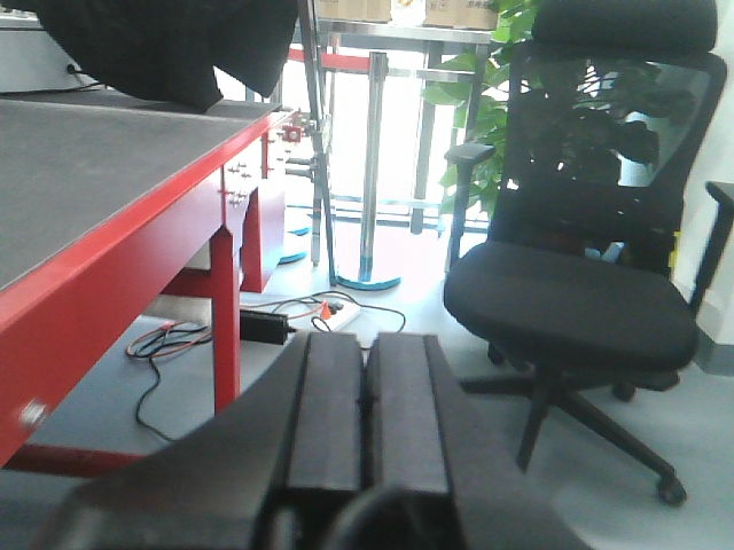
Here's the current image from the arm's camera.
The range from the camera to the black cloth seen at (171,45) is 112 cm.
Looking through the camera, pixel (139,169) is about 73 cm away.
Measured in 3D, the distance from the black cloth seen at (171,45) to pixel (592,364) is 101 cm.
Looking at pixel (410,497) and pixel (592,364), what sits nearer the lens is pixel (410,497).
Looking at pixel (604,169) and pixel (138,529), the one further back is pixel (604,169).
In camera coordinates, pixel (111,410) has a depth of 144 cm.
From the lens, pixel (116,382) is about 155 cm away.
